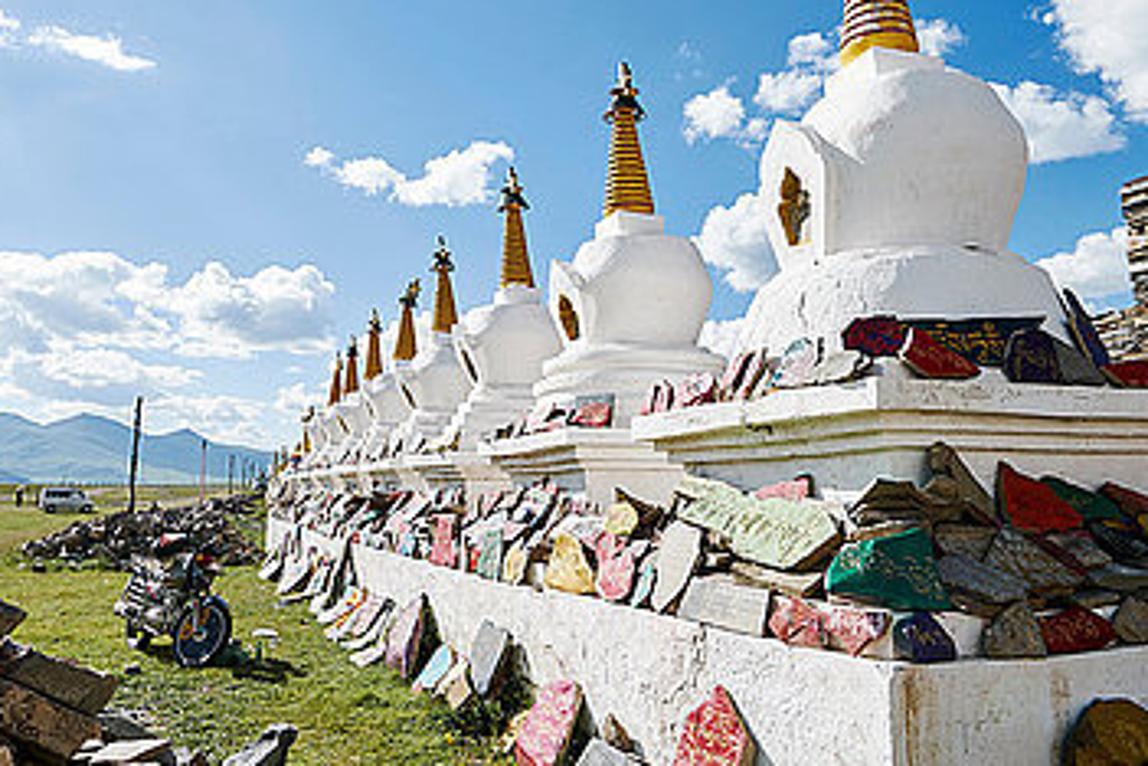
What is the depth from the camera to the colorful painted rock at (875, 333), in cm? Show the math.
Opposite edges: (840, 335), (908, 335)
Actual size parallel to the image plane ≈ 32.0 cm
Size in the image = 908 - 840 = 68 px
Focal length ≈ 930 px
Depth = focal length · actual size / size in the image = 930 · 32.0 / 68 = 437.6 cm
